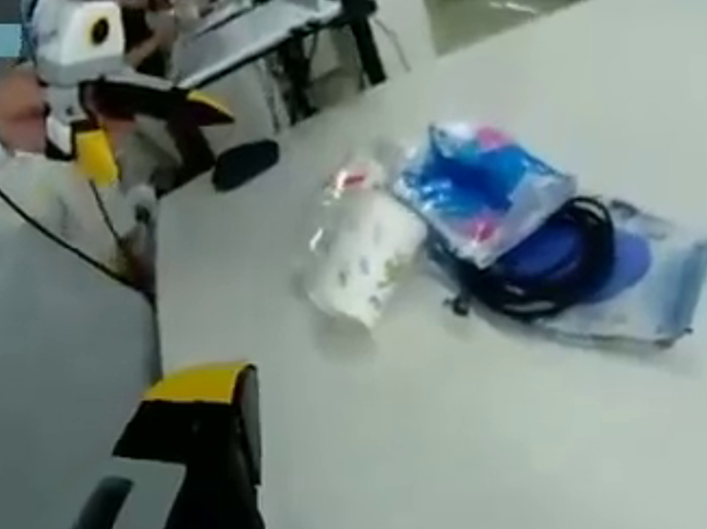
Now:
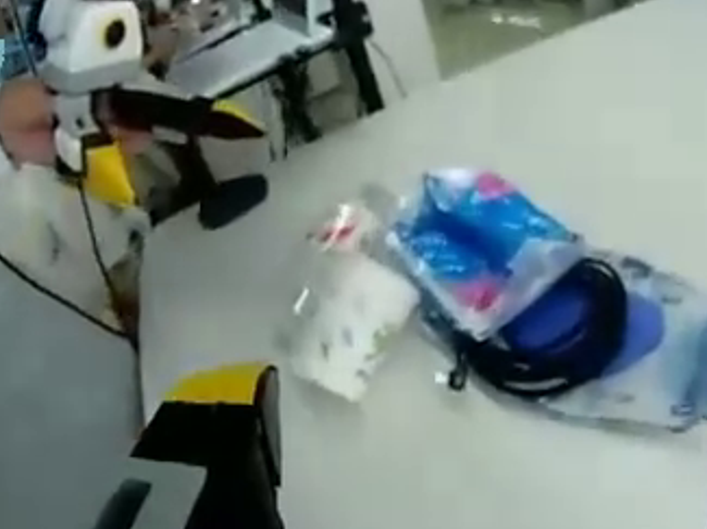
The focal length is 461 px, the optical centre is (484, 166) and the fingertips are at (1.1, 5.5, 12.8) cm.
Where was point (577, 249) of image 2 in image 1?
[570, 187]
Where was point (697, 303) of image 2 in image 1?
[680, 238]
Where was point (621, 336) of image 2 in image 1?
[610, 266]
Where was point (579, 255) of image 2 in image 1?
[572, 193]
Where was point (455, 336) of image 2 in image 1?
[459, 266]
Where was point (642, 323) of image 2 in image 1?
[630, 255]
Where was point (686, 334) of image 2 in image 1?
[669, 264]
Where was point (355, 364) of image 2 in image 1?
[369, 291]
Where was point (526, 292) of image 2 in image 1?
[523, 224]
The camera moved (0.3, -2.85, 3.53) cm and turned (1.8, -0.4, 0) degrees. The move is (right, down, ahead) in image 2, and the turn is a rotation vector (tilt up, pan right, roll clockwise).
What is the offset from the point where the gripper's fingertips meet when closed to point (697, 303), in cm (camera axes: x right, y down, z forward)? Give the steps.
Same point in image 1: (680, 238)
Lens distortion: too large to triangulate
Depth ≈ 27.1 cm
Right of the camera ≈ 14.0 cm
Down from the camera ≈ 9.0 cm
From the fingertips = (right, down, depth) - fingertips = (14.0, 9.0, 27.1) - (1.1, 5.5, 12.8) = (12.9, 3.5, 14.3) cm
Between the fingers? no
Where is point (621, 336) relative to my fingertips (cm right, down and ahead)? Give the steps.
Same point in image 1: (610, 266)
Lens distortion: too large to triangulate
Depth ≈ 25.6 cm
Right of the camera ≈ 8.3 cm
Down from the camera ≈ 10.2 cm
From the fingertips = (right, down, depth) - fingertips = (8.3, 10.2, 25.6) - (1.1, 5.5, 12.8) = (7.2, 4.7, 12.8) cm
Between the fingers? no
